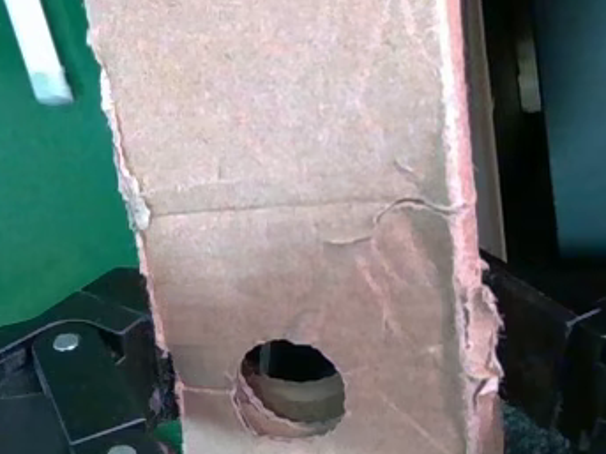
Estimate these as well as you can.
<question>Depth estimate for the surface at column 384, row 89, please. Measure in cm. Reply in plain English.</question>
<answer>The camera is separated from the surface at column 384, row 89 by 11 cm.</answer>
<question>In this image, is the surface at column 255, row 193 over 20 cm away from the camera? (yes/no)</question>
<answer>no</answer>
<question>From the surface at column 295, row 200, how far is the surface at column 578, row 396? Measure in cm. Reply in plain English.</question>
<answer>The surface at column 295, row 200 and the surface at column 578, row 396 sit about 6 cm from each other.</answer>
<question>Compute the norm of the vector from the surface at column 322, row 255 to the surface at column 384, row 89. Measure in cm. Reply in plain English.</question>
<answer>The surface at column 322, row 255 and the surface at column 384, row 89 sit about 3 cm from each other.</answer>
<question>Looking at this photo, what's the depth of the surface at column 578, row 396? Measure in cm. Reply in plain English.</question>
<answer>In camera coordinates, the surface at column 578, row 396 has a depth of 13 cm.</answer>
